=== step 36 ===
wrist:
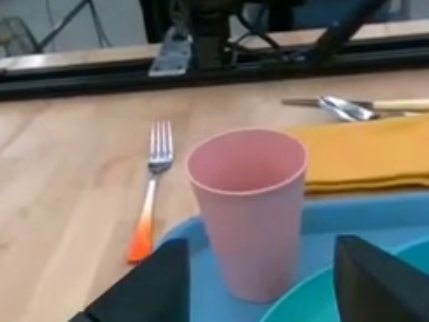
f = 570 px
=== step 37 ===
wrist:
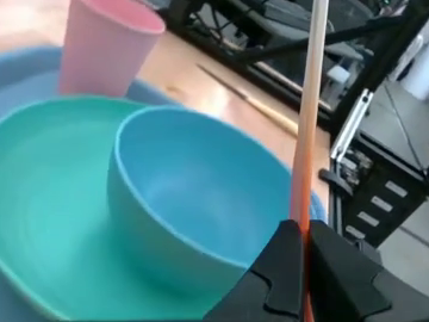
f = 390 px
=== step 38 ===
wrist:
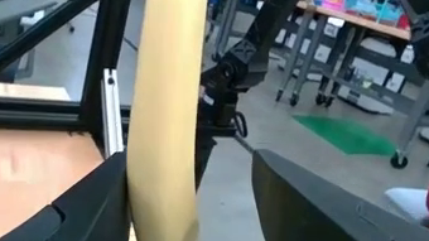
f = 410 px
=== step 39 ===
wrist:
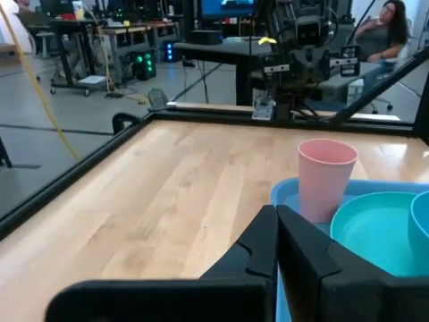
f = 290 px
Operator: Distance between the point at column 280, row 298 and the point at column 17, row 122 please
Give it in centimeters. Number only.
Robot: 401.3
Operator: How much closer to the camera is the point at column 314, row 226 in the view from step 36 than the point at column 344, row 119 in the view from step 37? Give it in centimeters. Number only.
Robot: 22.9
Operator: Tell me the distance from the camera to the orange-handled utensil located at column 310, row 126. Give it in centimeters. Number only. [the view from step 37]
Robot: 11.6
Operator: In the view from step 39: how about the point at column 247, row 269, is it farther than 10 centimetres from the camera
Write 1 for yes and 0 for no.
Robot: 0
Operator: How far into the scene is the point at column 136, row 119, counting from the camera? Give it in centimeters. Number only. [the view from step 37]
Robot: 27.3
